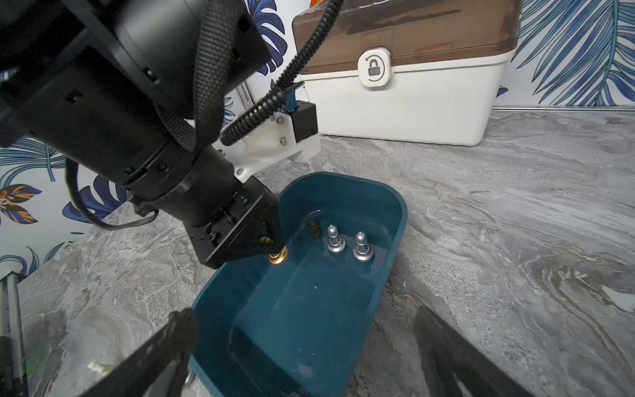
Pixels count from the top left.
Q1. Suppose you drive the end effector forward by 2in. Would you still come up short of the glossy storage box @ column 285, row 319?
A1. Yes

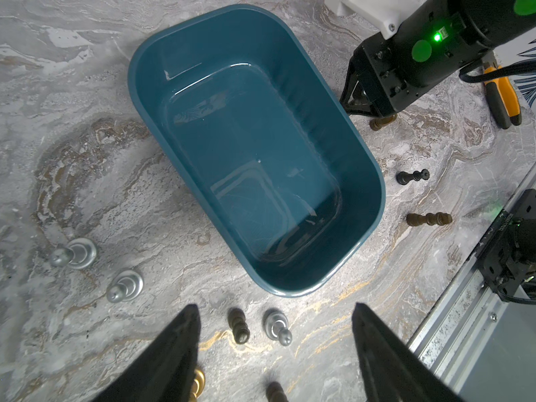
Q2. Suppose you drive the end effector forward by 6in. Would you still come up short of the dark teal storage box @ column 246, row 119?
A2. Yes

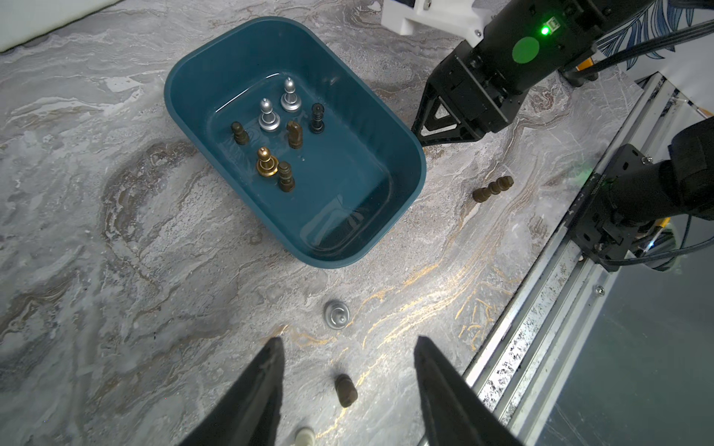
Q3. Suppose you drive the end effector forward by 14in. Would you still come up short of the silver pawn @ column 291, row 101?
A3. No

